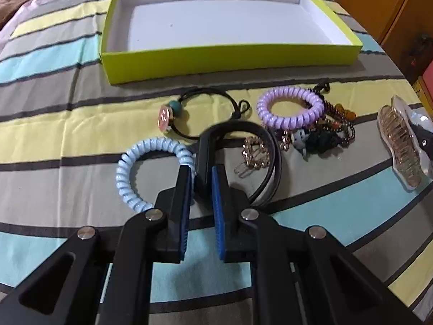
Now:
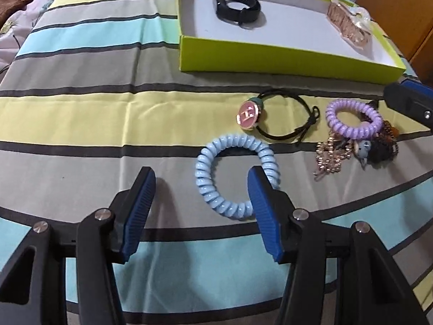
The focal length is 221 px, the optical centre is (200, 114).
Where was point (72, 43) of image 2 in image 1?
[26, 71]
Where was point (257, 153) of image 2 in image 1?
[175, 154]
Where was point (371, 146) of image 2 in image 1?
[309, 135]
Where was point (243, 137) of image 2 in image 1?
[160, 141]
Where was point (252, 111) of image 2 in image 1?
[165, 116]
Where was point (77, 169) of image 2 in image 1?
[28, 180]
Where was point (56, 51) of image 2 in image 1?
[14, 80]
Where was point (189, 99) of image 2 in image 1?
[115, 110]
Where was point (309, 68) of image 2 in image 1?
[238, 61]
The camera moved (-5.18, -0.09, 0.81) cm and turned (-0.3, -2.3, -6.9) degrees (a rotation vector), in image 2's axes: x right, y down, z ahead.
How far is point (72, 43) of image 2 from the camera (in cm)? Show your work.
Same point in image 1: (26, 71)
Lens distortion: too large to triangulate
Estimated depth ~ 18.8 cm
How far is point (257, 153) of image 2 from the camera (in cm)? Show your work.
Same point in image 1: (175, 154)
Lens distortion: small
With the camera's turn undone = (175, 154) rotated by (0.3, 2.3, 6.9) degrees = (179, 150)
Disparity in x = 179 - 257 = -78 px
Pixels from centre = 179 - 200 = -21 px
Depth = (focal length * move right - pixels from centre * move ahead) / disparity = (221 * (-5.18) - (-21) * 0.81) / (-78) = (-1144.78 - (-17.01)) / (-78) = -1127.77 / (-78) = 14.5 cm
